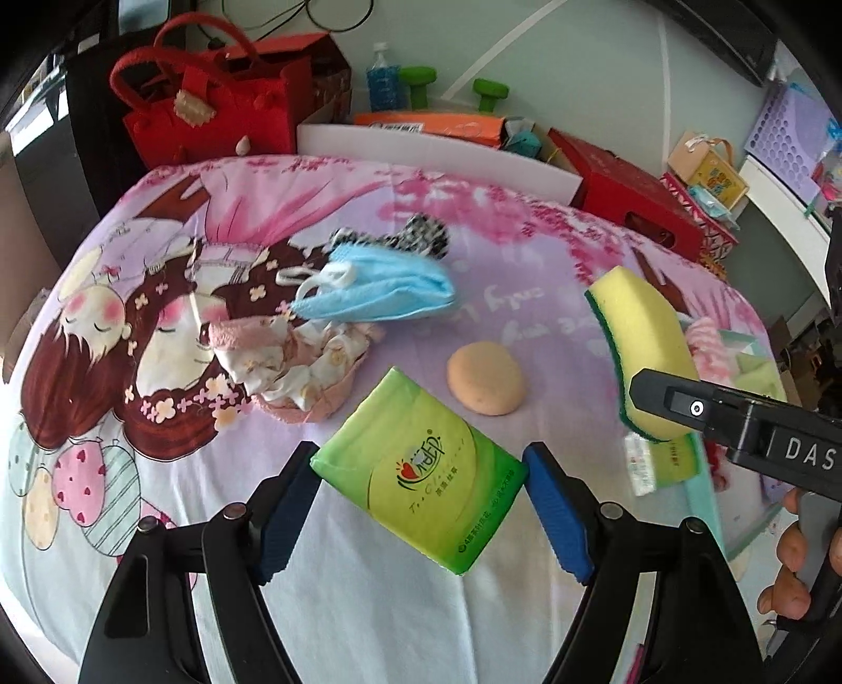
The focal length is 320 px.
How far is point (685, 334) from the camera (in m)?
0.24
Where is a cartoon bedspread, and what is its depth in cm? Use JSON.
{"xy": [369, 605], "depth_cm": 12.5}
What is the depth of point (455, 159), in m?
0.37
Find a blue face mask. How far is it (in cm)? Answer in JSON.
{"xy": [374, 290], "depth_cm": 16.3}
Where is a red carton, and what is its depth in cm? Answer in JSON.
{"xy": [632, 195], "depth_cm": 41.5}
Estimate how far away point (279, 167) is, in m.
0.32
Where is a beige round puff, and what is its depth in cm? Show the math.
Position in the image: (487, 376)
Edge pixels: (460, 347), (513, 412)
Apparent size = sqrt((513 - 460)^2 + (412 - 347)^2) = 84 px
True size: about 5.1 cm
Distance from the camera = focal length * true size / apparent size = 320 * 5.1 / 84 = 19.4 cm
